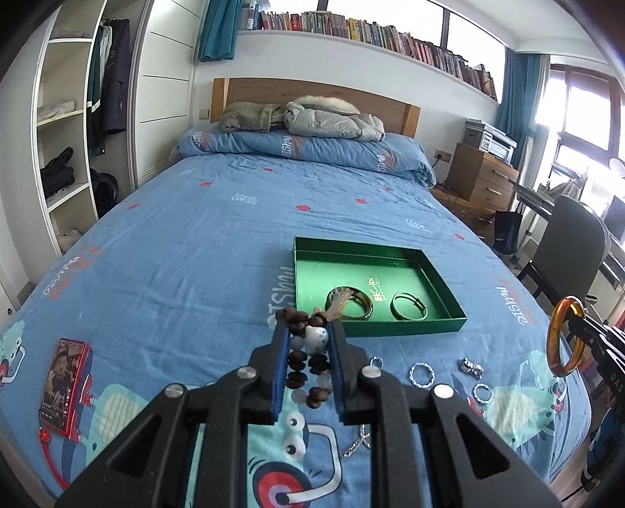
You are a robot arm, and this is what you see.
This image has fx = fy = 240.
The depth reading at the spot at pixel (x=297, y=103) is 1194 mm.
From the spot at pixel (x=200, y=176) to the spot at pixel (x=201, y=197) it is 250 mm.
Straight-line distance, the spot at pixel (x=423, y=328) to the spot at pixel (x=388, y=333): 62 mm.
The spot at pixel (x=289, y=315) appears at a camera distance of 116 mm.
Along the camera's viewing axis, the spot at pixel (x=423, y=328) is 342 mm out.
